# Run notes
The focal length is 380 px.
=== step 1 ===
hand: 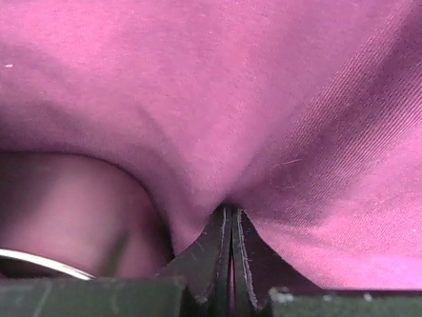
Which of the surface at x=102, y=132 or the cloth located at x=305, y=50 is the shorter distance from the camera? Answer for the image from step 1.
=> The cloth located at x=305, y=50
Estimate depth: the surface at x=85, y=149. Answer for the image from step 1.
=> 13.3 centimeters
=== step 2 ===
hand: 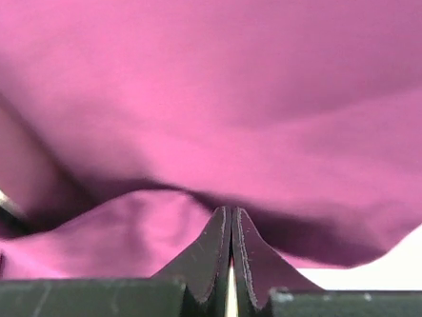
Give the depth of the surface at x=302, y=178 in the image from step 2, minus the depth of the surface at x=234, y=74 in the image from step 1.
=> 7.5 centimeters
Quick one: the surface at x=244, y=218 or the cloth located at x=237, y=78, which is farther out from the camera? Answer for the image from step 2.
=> The cloth located at x=237, y=78
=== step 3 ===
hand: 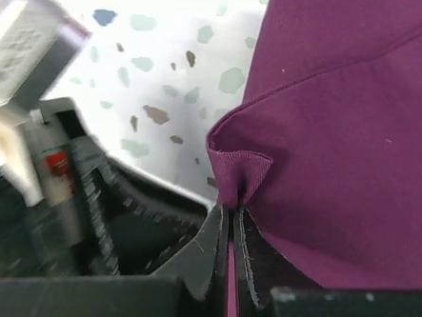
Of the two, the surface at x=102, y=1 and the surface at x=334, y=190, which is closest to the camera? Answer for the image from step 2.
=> The surface at x=102, y=1
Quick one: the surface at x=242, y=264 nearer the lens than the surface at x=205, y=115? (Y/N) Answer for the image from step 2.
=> Y
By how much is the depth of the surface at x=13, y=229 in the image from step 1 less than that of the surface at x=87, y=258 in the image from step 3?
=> 6.0 centimeters
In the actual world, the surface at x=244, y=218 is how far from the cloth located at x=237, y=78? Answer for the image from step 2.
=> 6.1 centimeters
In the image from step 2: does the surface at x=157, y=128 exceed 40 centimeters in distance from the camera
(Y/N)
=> N
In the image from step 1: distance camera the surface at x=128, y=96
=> 11.8 centimeters
